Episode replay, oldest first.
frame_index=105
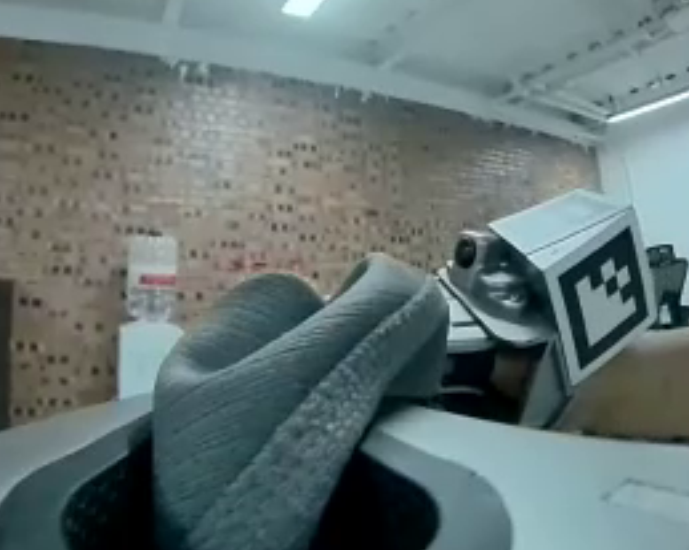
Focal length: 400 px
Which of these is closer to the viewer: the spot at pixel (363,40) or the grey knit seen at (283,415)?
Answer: The grey knit seen at (283,415).
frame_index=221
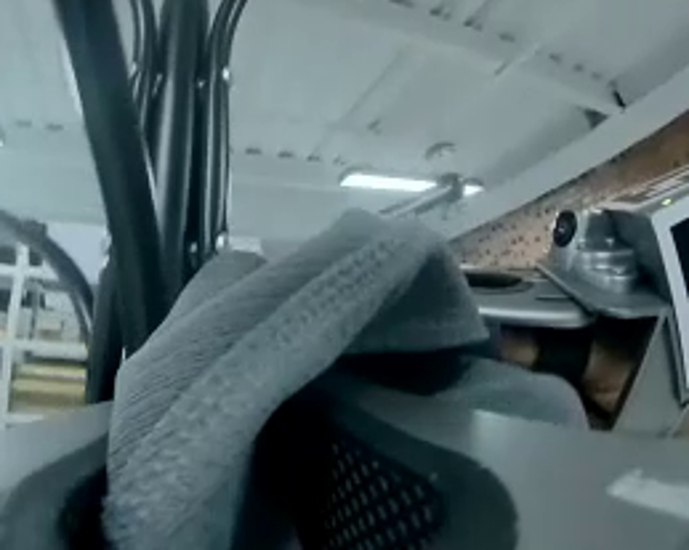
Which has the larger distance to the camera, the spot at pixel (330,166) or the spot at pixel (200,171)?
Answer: The spot at pixel (330,166).
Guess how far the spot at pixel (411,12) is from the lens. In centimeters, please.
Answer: 162.1 cm.
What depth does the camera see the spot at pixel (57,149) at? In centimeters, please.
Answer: 203.5 cm.
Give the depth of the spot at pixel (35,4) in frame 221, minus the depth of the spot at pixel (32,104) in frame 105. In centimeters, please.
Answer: -44.1 cm.
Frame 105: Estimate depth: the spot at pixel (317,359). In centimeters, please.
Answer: 9.0 cm.
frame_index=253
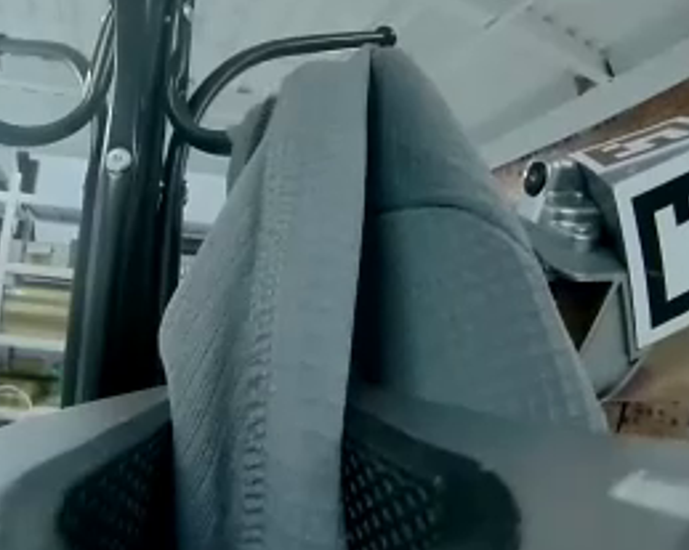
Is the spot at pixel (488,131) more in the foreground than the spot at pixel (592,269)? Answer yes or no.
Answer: No.
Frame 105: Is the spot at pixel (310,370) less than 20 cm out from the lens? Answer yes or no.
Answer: Yes.
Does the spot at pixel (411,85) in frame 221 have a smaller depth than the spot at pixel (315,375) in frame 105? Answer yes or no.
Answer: No.
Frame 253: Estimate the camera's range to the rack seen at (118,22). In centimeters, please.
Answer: 13.7 cm.
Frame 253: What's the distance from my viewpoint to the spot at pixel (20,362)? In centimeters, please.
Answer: 191.5 cm.
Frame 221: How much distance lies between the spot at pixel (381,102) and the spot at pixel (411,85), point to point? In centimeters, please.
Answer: 20.9 cm.
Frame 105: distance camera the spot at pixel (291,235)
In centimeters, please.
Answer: 241.5 cm.
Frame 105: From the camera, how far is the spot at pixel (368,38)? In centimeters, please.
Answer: 265.6 cm.
